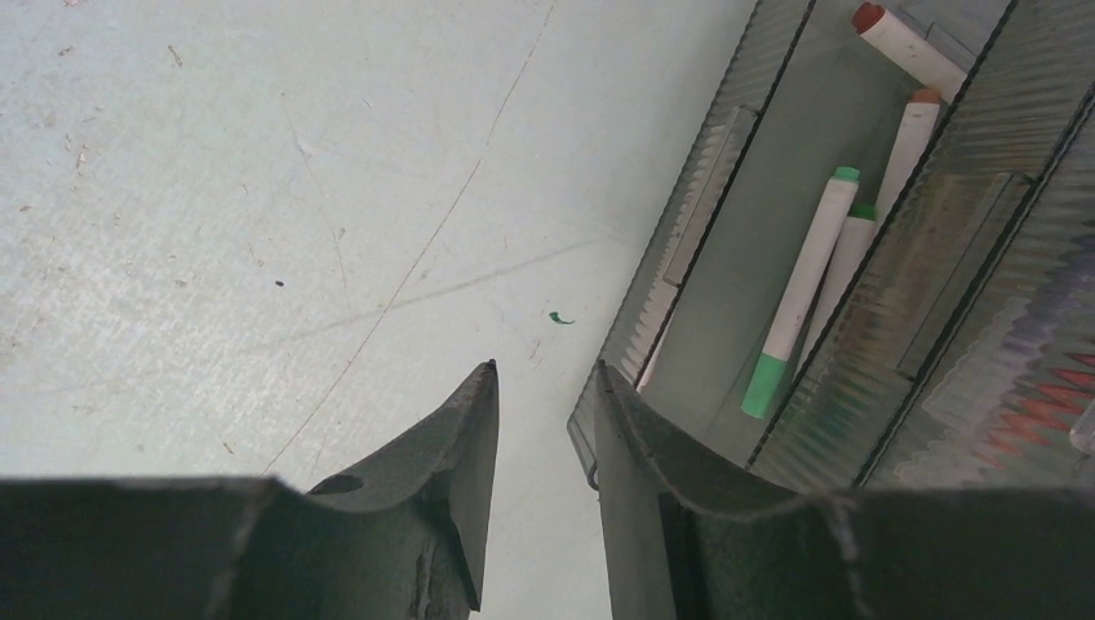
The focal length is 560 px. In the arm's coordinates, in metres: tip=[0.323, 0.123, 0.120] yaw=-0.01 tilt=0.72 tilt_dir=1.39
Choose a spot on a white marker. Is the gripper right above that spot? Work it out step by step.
White marker: at (883, 31)
Where the gripper would land: (511, 303)
Gap right in the picture ≈ 0.160 m
Gap up in the picture ≈ 0.120 m
Picture right, in the arm's axes = (cos(yaw), sin(yaw)) = (cos(-0.01), sin(-0.01)) = (1.000, -0.010)
Picture up, in the arm's axes = (-sin(yaw), cos(yaw)) = (0.010, 1.000)
Move = gap right × picture right + gap up × picture up = 0.160 × (1.000, -0.010) + 0.120 × (0.010, 1.000) = (0.161, 0.118) m
Target = tip + move = (0.323, 0.123) + (0.161, 0.118) = (0.484, 0.241) m
Distance to move = √(0.161² + 0.118²) = 0.200 m
Lined up (within 0.02 m)? 0.200 ≥ 0.02, so no
